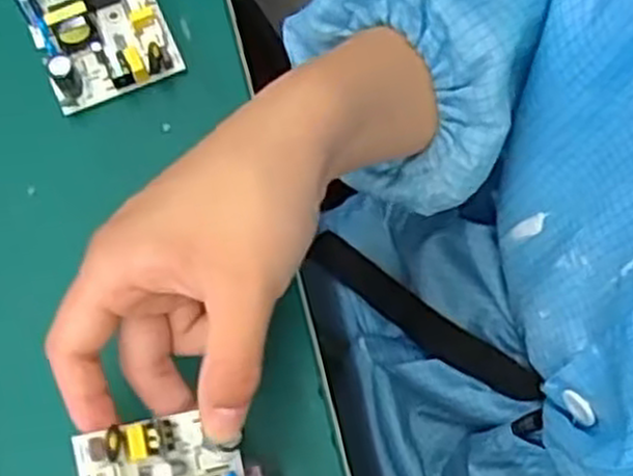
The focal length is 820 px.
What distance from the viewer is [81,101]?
40.7cm

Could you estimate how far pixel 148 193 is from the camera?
29.9 cm

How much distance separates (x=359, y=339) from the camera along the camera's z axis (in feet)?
1.872

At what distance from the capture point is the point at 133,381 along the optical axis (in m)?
0.325

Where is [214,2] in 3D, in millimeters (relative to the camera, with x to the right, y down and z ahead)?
(-51, -117, 433)

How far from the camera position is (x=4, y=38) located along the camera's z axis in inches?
16.54

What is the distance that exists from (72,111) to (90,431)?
16.7 centimetres

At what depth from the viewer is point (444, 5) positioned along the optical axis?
305 mm

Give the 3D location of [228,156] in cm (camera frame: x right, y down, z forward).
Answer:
(-3.1, -2.8, 29.6)

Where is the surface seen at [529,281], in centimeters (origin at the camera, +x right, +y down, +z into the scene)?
(10.4, 2.2, 39.4)

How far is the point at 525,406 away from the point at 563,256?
0.437ft

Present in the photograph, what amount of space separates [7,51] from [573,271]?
0.291 m

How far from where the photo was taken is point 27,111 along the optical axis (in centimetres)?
40.9

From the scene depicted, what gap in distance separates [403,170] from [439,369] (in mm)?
164

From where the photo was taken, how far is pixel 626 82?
0.980 feet

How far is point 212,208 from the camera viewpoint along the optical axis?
0.288 m
